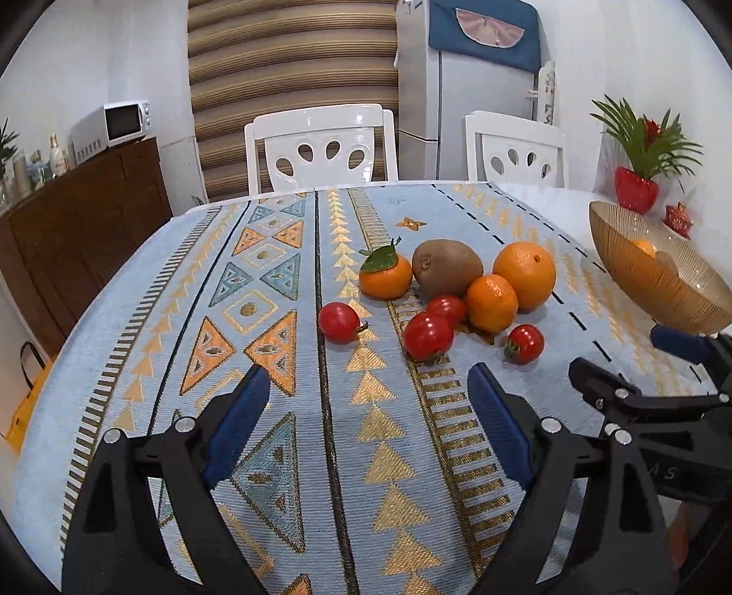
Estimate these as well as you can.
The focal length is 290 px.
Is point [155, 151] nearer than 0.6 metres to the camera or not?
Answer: No.
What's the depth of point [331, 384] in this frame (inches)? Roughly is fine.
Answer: Its depth is about 7 inches.
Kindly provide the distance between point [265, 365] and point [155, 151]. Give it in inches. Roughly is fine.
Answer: The distance is about 70 inches.
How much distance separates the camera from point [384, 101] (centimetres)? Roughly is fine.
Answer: Roughly 143 centimetres.
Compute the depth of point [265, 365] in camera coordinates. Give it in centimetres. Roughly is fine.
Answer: Close to 19 centimetres.
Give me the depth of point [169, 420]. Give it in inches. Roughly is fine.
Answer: 6 inches or so.
